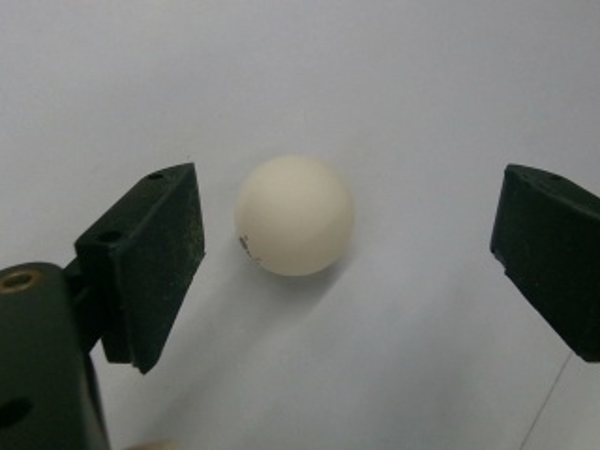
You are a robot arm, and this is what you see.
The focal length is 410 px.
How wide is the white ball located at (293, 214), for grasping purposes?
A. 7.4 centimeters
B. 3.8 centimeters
B
